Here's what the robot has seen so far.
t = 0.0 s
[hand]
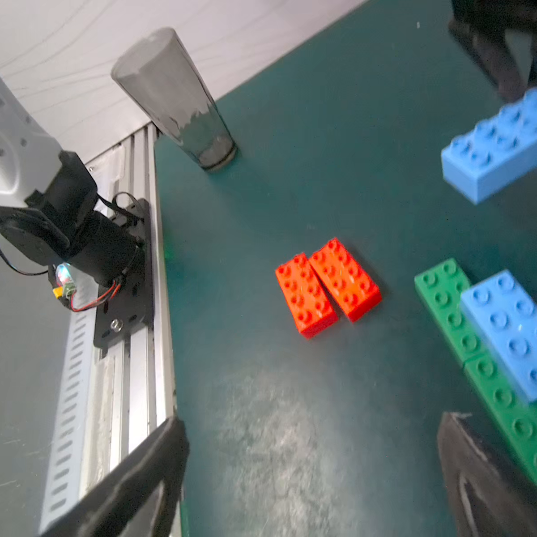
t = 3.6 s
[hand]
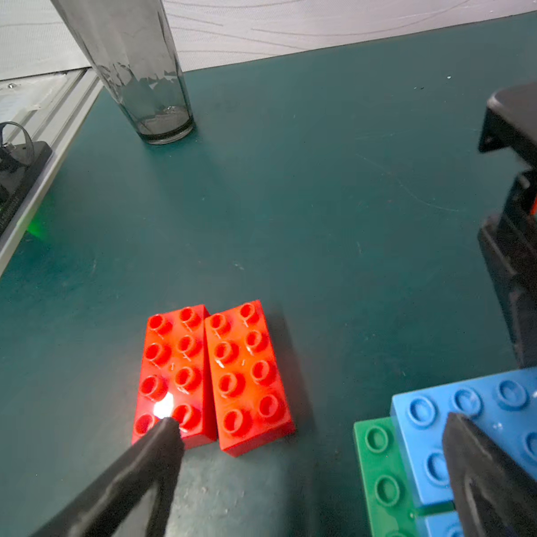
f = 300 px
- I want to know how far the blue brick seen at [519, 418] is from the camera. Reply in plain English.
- The scene depth at the blue brick seen at [519, 418] is 106 millimeters.
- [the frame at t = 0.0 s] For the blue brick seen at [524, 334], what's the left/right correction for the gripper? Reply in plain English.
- The horizontal offset in the image from the tool tip to the blue brick seen at [524, 334] is 129 millimeters right.
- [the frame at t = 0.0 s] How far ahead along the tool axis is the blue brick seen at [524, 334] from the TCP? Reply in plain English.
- The forward distance from the fingertips along the tool axis to the blue brick seen at [524, 334] is 78 millimeters.
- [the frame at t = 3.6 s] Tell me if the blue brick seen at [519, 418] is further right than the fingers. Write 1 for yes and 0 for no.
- 1
